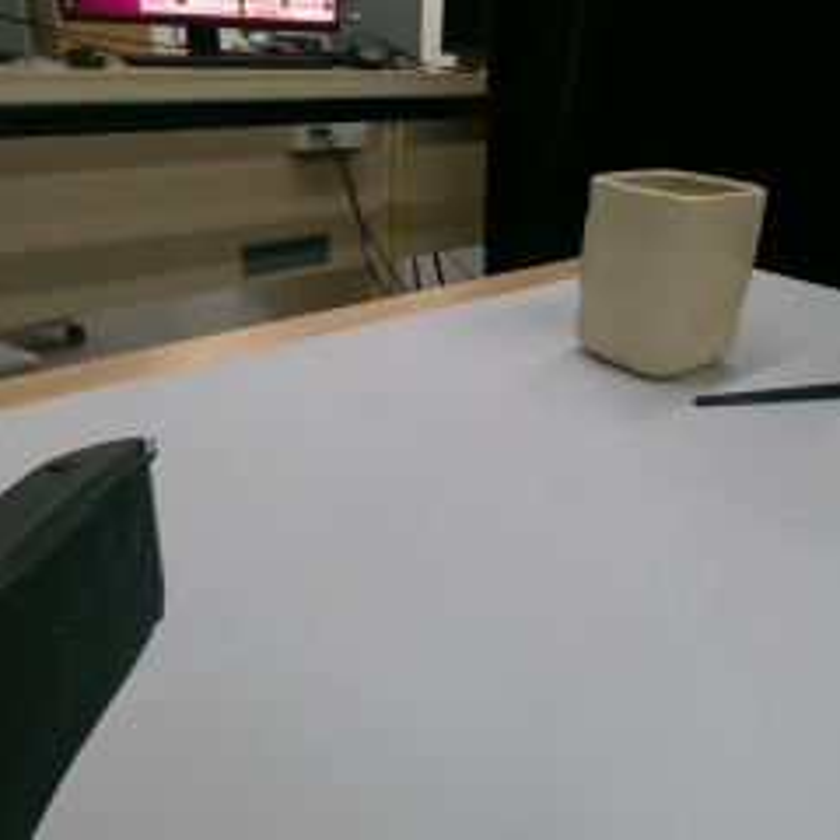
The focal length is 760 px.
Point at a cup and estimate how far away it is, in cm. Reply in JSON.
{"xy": [670, 246], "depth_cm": 41.0}
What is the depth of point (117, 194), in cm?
136.9
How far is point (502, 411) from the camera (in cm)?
41.0
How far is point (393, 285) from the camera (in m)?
1.788
